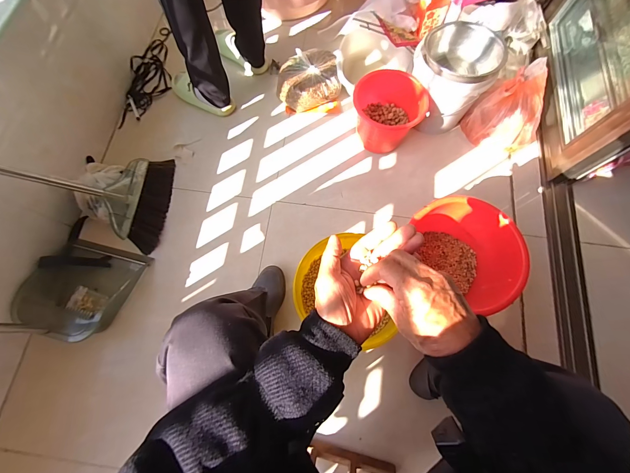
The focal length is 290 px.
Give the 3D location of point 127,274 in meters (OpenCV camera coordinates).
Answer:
(-0.569, 0.117, 0.863)

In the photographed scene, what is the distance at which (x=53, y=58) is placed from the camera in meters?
0.84

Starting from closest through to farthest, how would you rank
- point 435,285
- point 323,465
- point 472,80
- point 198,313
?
point 435,285, point 198,313, point 323,465, point 472,80

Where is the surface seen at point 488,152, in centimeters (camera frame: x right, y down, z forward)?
(58.3, -27.9, 97.4)

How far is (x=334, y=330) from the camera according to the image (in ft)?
1.00

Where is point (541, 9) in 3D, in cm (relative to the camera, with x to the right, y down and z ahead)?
(82.5, -82.5, 106.6)

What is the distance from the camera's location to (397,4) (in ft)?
3.49

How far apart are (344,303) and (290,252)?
586 millimetres

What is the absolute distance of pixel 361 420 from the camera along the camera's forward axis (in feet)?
2.50

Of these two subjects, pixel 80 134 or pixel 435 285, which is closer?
pixel 435 285

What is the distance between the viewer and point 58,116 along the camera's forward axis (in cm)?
83.6

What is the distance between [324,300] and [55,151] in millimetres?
968

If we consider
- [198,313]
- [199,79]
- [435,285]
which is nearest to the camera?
[435,285]

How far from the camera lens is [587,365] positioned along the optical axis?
79.0cm

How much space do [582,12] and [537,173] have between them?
547mm

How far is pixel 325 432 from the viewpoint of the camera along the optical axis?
73.8 centimetres

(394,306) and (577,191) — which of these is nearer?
(394,306)

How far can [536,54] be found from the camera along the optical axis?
108.8 cm

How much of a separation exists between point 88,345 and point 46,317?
0.565 ft

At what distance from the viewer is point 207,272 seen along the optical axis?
88.0cm

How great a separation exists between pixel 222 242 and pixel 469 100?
2.864 feet

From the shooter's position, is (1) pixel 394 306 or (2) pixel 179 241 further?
(2) pixel 179 241

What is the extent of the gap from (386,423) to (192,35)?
1.18m
